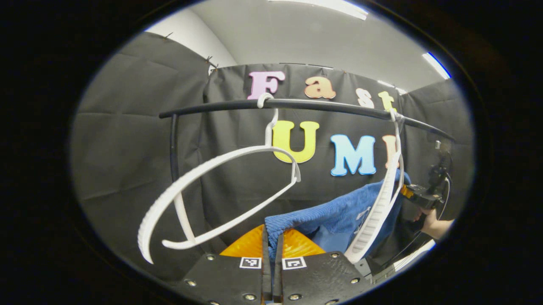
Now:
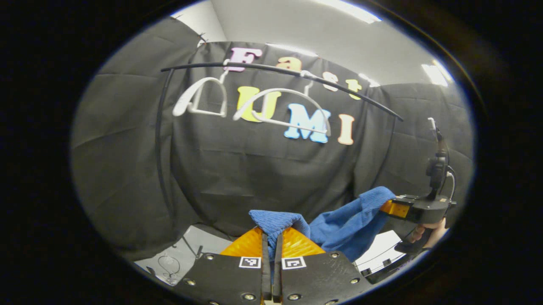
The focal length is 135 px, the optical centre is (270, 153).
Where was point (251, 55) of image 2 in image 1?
[273, 79]
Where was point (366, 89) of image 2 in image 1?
[397, 99]
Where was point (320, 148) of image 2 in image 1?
[368, 181]
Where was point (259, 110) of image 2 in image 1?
[298, 148]
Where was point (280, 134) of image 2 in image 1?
[326, 174]
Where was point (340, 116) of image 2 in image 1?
[383, 138]
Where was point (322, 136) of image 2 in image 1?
[370, 167]
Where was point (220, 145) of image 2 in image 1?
[260, 194]
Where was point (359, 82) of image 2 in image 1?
[390, 93]
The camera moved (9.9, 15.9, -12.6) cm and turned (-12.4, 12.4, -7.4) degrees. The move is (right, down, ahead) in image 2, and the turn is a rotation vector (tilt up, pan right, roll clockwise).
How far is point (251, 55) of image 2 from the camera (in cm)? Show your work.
Same point in image 1: (273, 79)
Lens distortion: too large to triangulate
Estimated depth ≈ 90.0 cm
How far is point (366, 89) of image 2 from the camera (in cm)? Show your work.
Same point in image 1: (397, 99)
Lens distortion: too large to triangulate
Estimated depth ≈ 89.4 cm
